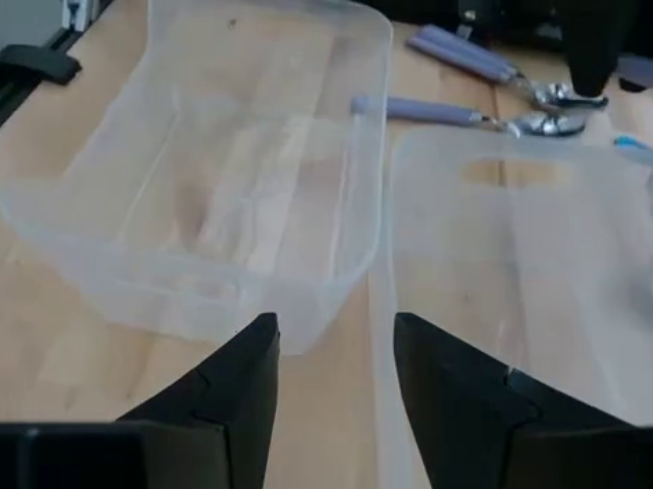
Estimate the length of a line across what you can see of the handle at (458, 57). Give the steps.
Actual span: about 9.2 cm
Edges: (410, 39), (508, 77)
Span in pixels = sqrt((508 - 410)^2 + (77 - 39)^2) = 105 px
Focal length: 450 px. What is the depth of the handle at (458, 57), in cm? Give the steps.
Depth = focal length * actual span / span in pixels = 450 * 9.2 / 105 = 39.4 cm
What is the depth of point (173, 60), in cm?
35.8
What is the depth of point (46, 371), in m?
0.208
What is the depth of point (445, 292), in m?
0.256
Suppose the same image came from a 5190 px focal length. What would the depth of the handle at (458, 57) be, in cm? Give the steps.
Depth = focal length * actual span / span in pixels = 5190 * 9.2 / 105 = 454.7 cm
